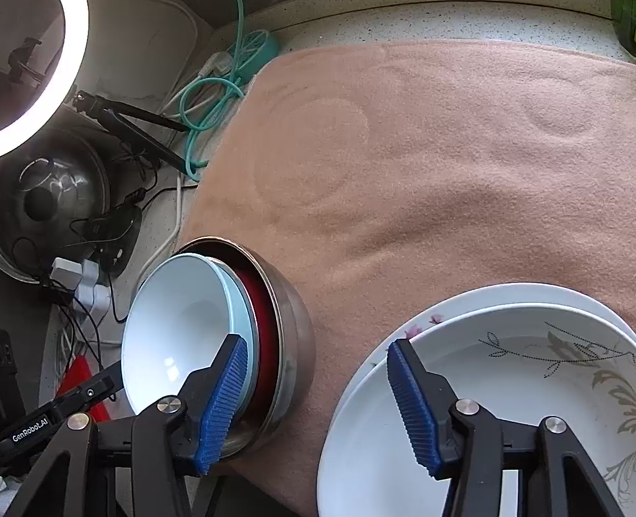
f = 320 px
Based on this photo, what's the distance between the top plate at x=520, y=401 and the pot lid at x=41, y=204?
66.6 cm
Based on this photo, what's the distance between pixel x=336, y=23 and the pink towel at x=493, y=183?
34.8 cm
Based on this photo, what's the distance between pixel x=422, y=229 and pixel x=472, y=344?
8.7 cm
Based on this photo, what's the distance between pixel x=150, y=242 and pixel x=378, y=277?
34.7 cm
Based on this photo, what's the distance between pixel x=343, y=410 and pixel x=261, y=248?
15.5 cm
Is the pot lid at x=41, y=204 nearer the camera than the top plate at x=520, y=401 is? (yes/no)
no
